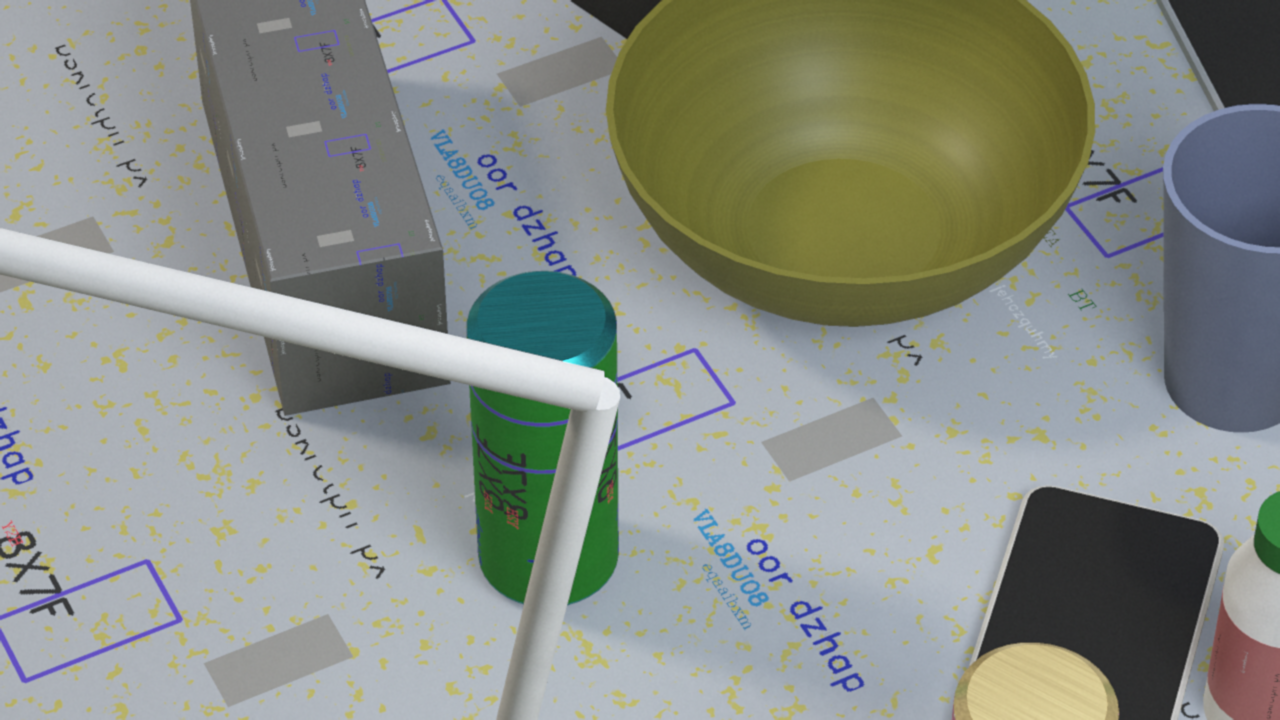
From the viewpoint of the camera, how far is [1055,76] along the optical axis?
4.959 feet

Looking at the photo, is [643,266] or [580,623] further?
[643,266]

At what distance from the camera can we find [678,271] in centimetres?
151.8

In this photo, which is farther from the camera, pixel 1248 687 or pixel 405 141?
pixel 405 141

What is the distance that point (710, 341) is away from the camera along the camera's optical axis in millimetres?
1492

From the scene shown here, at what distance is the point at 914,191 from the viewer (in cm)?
154.3

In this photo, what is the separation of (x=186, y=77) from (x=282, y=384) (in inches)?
7.91

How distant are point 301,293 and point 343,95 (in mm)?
98

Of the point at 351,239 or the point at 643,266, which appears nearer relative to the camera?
the point at 351,239

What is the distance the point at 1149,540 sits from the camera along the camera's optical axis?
1412mm

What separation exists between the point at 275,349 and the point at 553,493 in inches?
17.00

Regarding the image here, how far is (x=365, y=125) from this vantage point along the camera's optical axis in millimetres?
1464

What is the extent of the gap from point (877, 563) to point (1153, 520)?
10.6 centimetres

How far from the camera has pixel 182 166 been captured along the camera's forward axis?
1559 mm

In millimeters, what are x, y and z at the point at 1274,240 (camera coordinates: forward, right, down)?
(1458, 246, -46)

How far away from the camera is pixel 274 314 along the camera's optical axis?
0.984 metres

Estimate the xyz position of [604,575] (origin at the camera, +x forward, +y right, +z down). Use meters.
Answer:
(1.399, -0.013, 0.080)
